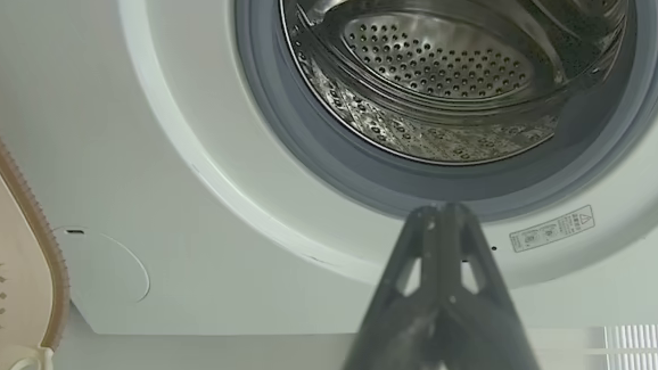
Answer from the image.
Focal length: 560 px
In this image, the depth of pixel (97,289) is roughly 68.3cm.
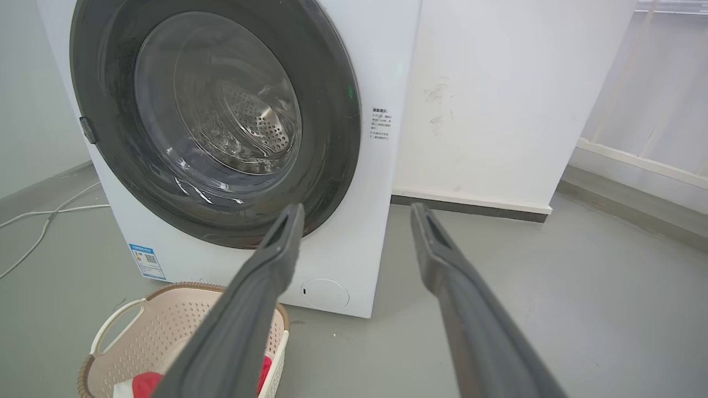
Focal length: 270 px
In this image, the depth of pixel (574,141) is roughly 95.4cm.
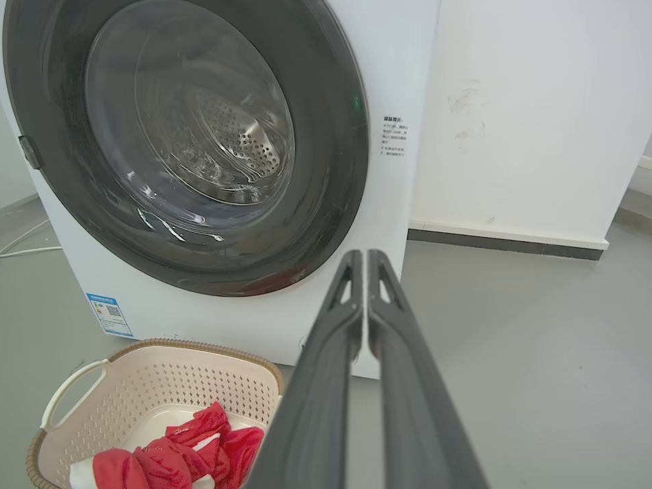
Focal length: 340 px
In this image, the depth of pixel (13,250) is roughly 114.1cm.
